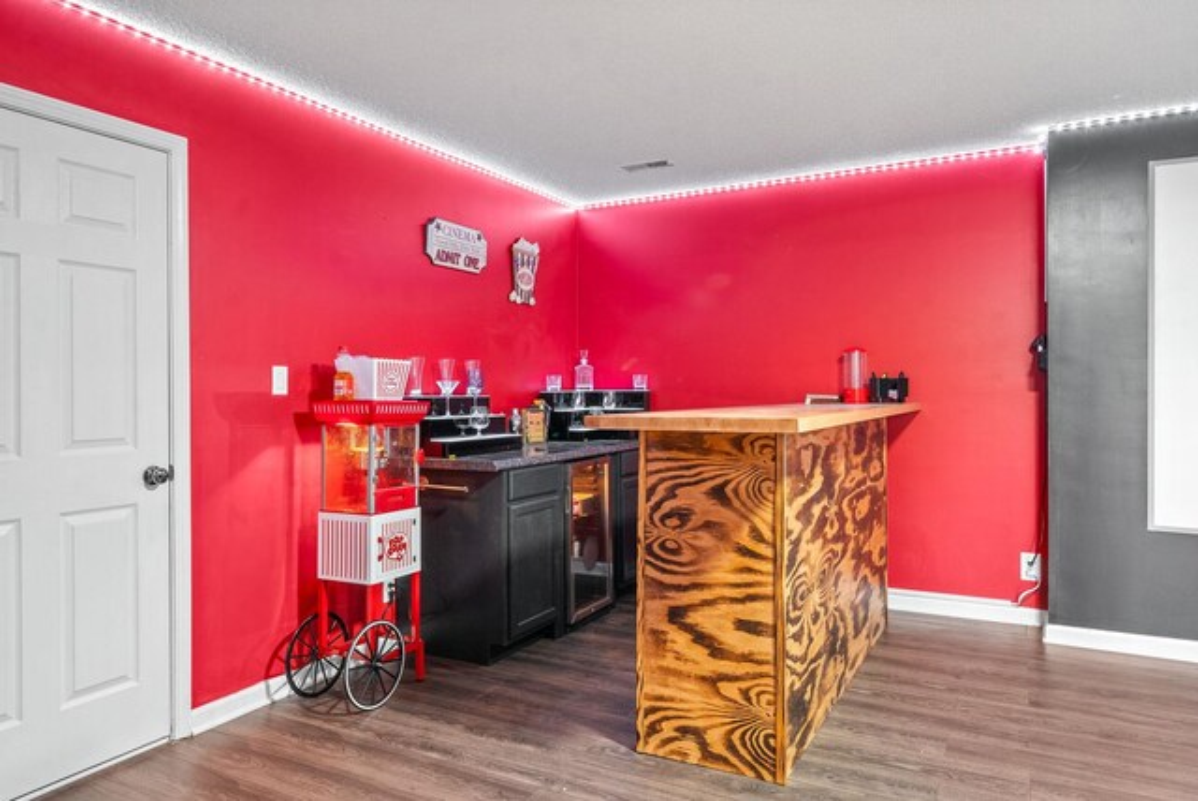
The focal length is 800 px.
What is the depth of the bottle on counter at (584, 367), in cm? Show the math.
Edges: (584, 349), (584, 390)
Real size: about 28.7 cm
Size in pixels = 390 - 349 = 41 px
Depth = focal length * real size / size in pixels = 800 * 28.7 / 41 = 560.0 cm
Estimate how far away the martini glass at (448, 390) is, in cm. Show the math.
Edges: (442, 358), (449, 414)
Real size: about 30.4 cm
Size in pixels = sqrt((449 - 442)^2 + (414 - 358)^2) = 56 px
Depth = focal length * real size / size in pixels = 800 * 30.4 / 56 = 434.3 cm
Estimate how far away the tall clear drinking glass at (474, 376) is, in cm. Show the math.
Edges: (473, 358), (475, 397)
Real size: about 21.9 cm
Size in pixels = sqrt((475 - 473)^2 + (397 - 358)^2) = 39 px
Depth = focal length * real size / size in pixels = 800 * 21.9 / 39 = 449.2 cm
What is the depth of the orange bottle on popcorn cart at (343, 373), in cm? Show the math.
Edges: (343, 346), (343, 399)
Real size: about 23.0 cm
Size in pixels = 399 - 346 = 53 px
Depth = focal length * real size / size in pixels = 800 * 23.0 / 53 = 347.2 cm
